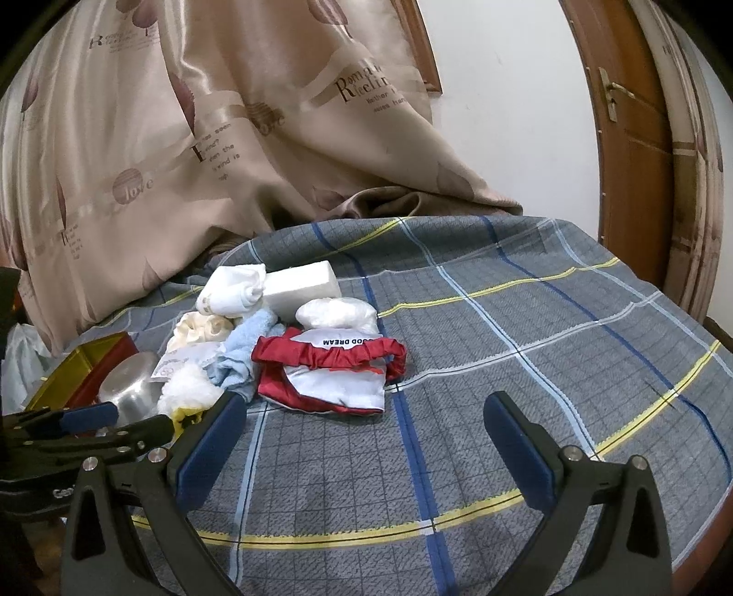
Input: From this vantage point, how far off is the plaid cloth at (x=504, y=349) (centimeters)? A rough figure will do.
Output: 22 cm
